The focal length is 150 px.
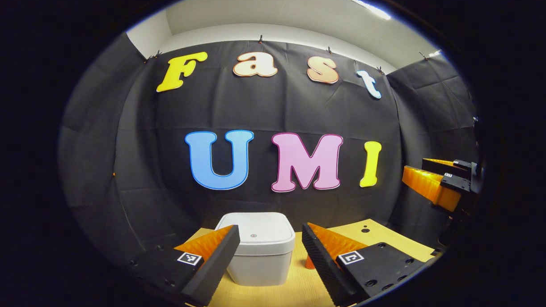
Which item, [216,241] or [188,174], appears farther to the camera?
[188,174]

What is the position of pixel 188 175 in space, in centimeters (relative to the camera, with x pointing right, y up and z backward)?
(-42.4, -11.9, -61.7)

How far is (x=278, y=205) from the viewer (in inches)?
26.69

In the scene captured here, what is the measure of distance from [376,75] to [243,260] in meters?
1.382

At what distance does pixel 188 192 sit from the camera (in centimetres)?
62.8

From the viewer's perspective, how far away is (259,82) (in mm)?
647

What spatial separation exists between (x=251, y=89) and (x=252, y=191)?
0.571 meters

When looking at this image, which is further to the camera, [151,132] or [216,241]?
[151,132]

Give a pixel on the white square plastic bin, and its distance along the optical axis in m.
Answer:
[259, 253], 0.252 m

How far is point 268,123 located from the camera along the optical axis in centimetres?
64.4

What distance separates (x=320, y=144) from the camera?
66.2cm

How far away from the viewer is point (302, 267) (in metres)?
0.409

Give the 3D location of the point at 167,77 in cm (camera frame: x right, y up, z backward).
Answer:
(-61.8, 53.0, -55.7)

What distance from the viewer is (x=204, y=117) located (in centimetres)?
61.2

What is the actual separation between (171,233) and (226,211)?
0.453 meters

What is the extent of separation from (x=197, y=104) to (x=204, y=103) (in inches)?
1.45

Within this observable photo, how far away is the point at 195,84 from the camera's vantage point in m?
0.599

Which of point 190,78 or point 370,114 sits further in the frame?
point 370,114
